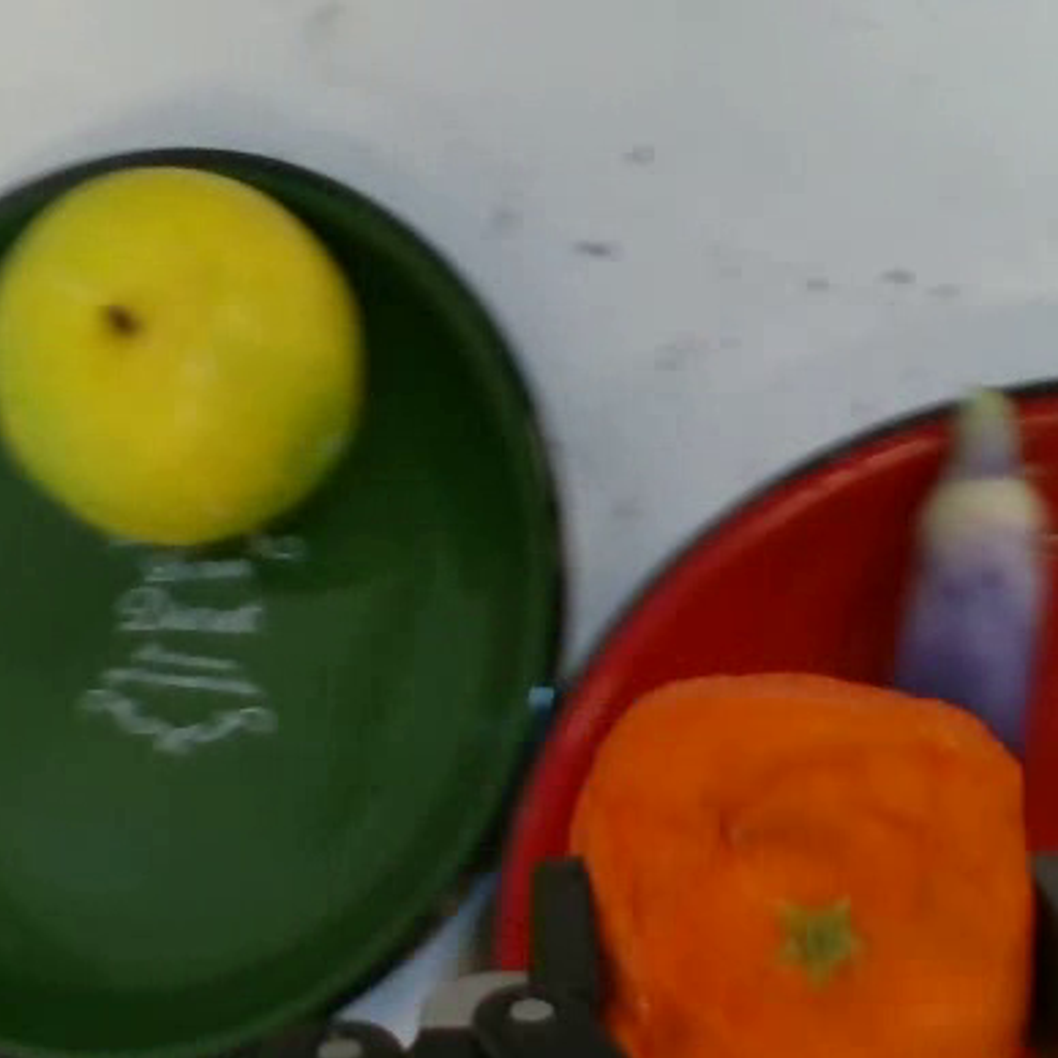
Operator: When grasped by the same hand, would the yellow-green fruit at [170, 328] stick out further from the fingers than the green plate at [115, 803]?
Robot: no
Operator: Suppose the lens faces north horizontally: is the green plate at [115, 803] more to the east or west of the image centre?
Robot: west
